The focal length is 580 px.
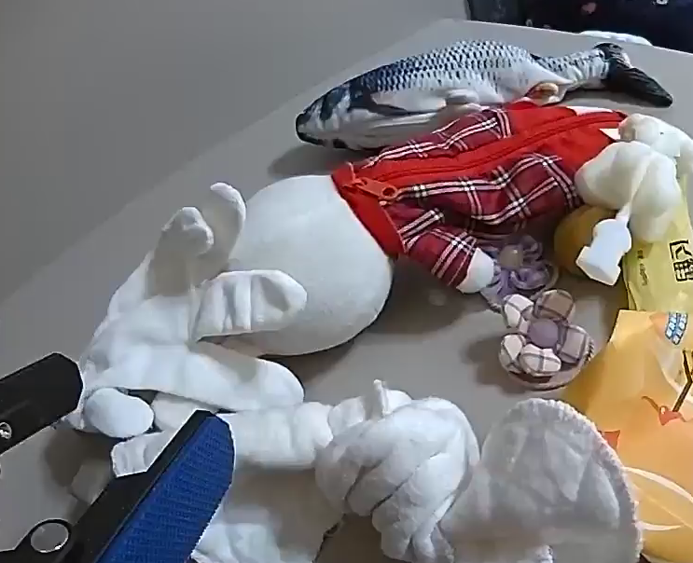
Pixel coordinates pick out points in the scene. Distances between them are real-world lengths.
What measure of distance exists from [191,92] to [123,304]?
273mm

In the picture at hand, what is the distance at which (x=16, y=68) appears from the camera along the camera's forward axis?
1.227 feet

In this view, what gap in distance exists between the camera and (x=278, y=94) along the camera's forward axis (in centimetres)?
53.0

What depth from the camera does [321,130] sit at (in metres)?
0.39

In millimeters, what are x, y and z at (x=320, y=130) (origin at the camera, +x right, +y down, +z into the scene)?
(-20, -104, 392)

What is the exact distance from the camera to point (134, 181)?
47.9cm

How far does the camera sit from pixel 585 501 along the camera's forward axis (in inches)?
5.48

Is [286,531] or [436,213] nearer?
[286,531]

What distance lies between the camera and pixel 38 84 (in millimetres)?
392

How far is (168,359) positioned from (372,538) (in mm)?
111

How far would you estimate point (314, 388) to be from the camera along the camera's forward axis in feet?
0.86

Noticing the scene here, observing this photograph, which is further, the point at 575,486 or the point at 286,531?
the point at 286,531

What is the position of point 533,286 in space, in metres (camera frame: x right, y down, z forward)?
(0.086, 0.003, 0.253)

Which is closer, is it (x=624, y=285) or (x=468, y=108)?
(x=624, y=285)

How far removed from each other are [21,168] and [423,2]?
0.45m

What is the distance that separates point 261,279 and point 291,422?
0.190ft

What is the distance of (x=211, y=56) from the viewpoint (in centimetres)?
47.3

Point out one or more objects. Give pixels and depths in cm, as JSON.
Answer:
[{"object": "small fabric flower", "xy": [547, 342], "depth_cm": 22.5}, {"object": "knotted white cloth", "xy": [457, 481], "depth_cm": 16.5}, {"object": "plush fish", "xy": [467, 82], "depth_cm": 35.9}, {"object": "smaller yellow packet", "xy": [664, 267], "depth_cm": 22.0}, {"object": "yellow snack bag", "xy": [691, 425], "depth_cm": 15.9}]
